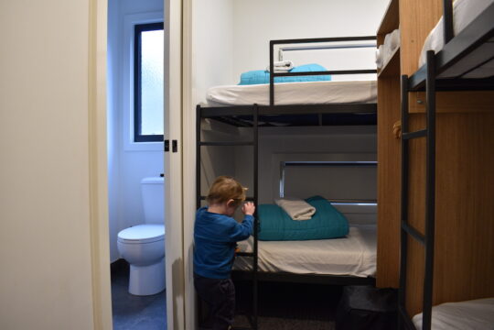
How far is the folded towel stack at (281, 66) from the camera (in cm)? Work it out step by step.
Opposite edges: (266, 67), (293, 66)
Physical size ≈ 18.8 cm
Size in the image = √((293 - 266)² + (67 - 66)²) = 27 px
Focal length ≈ 310 px
Distance = focal length · physical size / size in the image = 310 · 18.8 / 27 = 215.9 cm
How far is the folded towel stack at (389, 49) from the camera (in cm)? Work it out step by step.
Opposite edges: (399, 30), (375, 63)
Physical size ≈ 22.3 cm
Size in the image = √((399 - 375)² + (63 - 30)²) = 41 px
Distance = focal length · physical size / size in the image = 310 · 22.3 / 41 = 168.6 cm
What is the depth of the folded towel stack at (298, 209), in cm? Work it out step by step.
Opposite edges: (277, 205), (315, 208)
Physical size ≈ 26.7 cm
Size in the image = √((315 - 277)² + (208 - 205)²) = 38 px
Distance = focal length · physical size / size in the image = 310 · 26.7 / 38 = 217.8 cm
